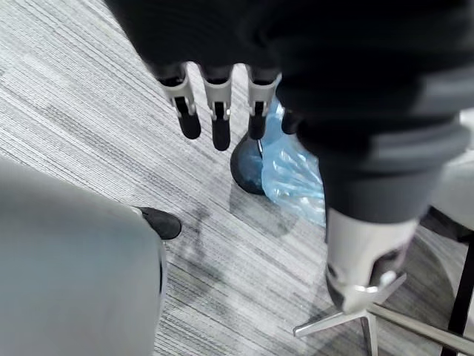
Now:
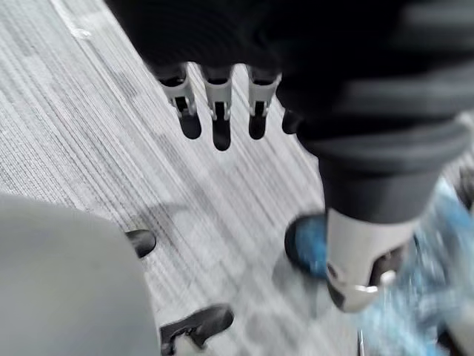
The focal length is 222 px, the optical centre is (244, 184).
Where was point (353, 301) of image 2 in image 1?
on the gripper
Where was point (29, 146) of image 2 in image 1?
out of view
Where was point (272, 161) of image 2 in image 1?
hidden
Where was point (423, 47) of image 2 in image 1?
on the gripper
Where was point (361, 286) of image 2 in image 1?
on the gripper
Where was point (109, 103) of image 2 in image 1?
out of view
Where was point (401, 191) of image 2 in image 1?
on the gripper
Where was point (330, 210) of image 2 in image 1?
on the gripper
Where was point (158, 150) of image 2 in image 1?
[48, 117]
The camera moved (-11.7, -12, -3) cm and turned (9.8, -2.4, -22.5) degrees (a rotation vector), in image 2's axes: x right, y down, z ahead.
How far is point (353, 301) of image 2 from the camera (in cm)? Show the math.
Same point in image 1: it moves with the camera, so can't triangulate
Depth ≈ 7.8 cm
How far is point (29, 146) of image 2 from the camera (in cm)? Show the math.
Same point in image 1: out of view, so can't triangulate
Depth ≈ 45.7 cm
